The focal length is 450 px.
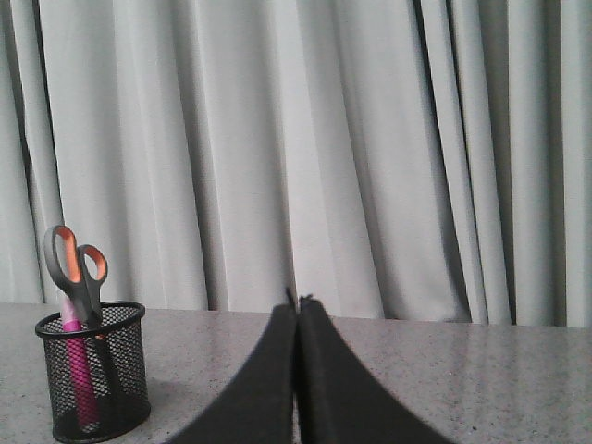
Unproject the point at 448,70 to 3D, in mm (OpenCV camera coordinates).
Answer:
(186, -177, 570)

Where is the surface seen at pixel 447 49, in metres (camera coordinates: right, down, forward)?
(0.184, -0.203, 0.568)

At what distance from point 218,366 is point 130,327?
0.140m

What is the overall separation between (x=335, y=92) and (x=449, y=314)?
0.354m

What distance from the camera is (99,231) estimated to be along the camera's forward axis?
0.795 m

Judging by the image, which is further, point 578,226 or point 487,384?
point 578,226

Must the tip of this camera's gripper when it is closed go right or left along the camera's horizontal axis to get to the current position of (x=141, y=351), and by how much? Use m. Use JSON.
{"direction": "left", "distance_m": 0.144}

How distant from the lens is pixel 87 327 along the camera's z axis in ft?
1.356

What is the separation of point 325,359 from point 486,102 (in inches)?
22.08

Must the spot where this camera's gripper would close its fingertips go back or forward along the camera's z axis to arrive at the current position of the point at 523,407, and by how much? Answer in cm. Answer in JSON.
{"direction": "forward", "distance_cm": 26.5}

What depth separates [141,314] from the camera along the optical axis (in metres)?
0.408

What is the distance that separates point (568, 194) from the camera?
21.69 inches

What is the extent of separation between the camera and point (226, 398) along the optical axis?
7.2cm

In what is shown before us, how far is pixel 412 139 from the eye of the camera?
632mm

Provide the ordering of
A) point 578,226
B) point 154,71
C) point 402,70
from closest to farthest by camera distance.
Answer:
point 578,226 < point 402,70 < point 154,71

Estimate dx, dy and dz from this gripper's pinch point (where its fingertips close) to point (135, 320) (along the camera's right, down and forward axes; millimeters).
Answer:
(-145, 64, 285)

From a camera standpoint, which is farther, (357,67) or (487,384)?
(357,67)

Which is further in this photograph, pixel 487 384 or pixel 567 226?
pixel 567 226

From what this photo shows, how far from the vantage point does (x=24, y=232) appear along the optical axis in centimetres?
85.0

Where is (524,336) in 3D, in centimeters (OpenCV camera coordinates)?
(26.3, 14.5, 53.5)

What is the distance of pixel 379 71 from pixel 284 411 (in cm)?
61.9

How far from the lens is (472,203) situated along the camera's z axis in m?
0.590

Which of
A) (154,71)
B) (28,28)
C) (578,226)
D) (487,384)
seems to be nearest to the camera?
(487,384)

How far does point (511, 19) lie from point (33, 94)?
760 mm

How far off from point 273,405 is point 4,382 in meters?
0.570

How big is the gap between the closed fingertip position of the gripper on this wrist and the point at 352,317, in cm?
53.7

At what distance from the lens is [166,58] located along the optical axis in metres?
0.718
